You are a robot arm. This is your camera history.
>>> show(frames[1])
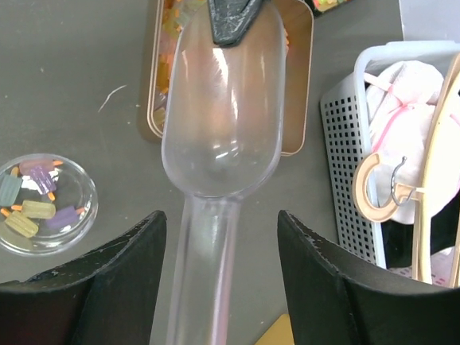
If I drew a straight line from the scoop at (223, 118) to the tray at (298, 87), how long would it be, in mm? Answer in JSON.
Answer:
{"answer_mm": 261}
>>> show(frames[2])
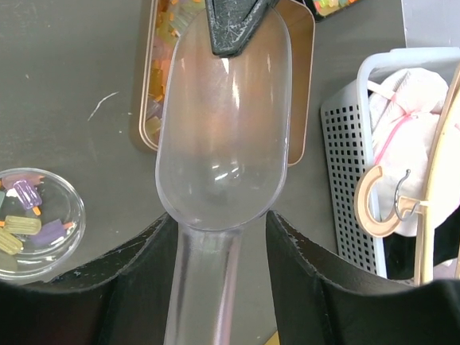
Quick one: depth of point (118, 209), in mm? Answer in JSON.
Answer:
{"answer_mm": 318}
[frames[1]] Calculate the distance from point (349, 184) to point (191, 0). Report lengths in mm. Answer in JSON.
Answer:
{"answer_mm": 294}
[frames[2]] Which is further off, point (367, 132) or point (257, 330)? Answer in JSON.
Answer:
{"answer": "point (257, 330)"}
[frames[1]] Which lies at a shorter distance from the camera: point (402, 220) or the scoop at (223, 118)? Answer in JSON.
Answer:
{"answer": "scoop at (223, 118)"}
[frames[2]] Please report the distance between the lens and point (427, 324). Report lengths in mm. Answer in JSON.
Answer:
{"answer_mm": 35}
